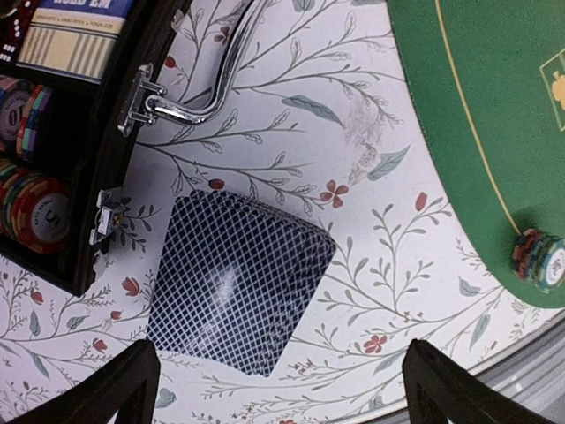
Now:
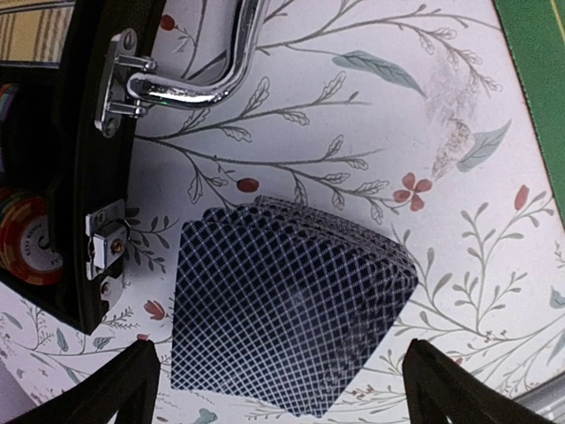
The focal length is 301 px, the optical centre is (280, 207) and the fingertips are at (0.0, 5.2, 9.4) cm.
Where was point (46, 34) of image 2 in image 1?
[81, 52]
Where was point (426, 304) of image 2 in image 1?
[349, 283]
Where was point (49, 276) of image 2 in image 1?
[49, 246]
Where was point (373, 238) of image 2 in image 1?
[305, 223]
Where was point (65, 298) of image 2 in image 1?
[67, 258]
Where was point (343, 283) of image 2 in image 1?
[283, 249]
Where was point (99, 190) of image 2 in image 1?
[109, 175]
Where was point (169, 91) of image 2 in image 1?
[174, 110]
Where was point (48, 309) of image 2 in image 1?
[44, 275]
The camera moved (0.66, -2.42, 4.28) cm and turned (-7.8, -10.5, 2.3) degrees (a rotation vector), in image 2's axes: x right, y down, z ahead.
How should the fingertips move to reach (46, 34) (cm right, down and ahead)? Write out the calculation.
In image 1: (81, 52)
Lens distortion: too large to triangulate
Depth by eye ≈ 7.4 cm
Right of the camera ≈ -8.6 cm
Down from the camera ≈ -6.4 cm
Offset = (right, down, depth) - fingertips = (-8.6, -6.4, 7.4) - (0.0, 5.2, 9.4) = (-8.6, -11.6, -2.0) cm
Between the fingers? no
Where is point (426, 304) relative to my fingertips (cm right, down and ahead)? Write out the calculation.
In image 1: (349, 283)
Lens distortion: too large to triangulate
Depth by eye ≈ 11.9 cm
Right of the camera ≈ 6.5 cm
Down from the camera ≈ 4.3 cm
Offset = (right, down, depth) - fingertips = (6.5, 4.3, 11.9) - (0.0, 5.2, 9.4) = (6.5, -0.9, 2.5) cm
Between the fingers? no
